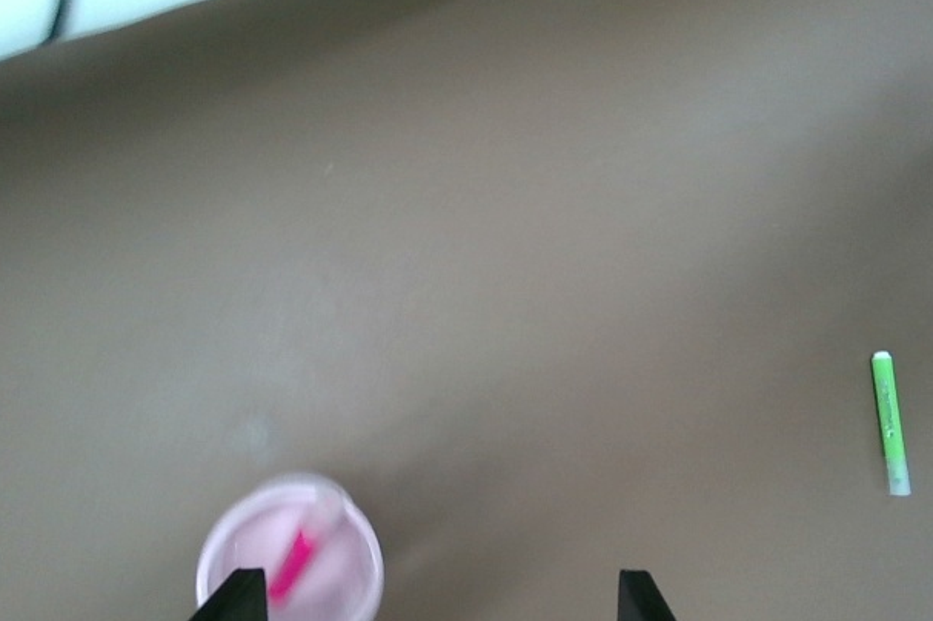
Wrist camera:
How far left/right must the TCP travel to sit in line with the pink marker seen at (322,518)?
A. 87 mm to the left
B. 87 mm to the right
A.
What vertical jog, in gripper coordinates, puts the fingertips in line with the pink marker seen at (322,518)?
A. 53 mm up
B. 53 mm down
B.
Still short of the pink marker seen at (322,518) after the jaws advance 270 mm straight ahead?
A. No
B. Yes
A.
